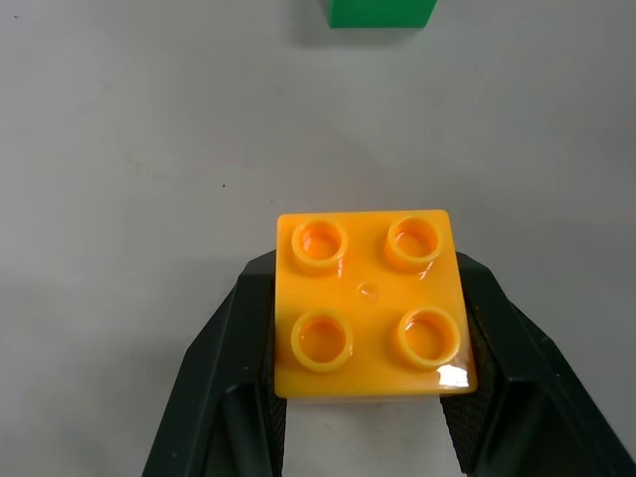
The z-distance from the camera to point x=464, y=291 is 7.6 cm.
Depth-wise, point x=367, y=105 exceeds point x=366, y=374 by 6.5 cm.
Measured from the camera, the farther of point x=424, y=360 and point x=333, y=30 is point x=333, y=30.
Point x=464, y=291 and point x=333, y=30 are 10.9 cm apart.
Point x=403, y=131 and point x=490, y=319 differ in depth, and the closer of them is point x=490, y=319.
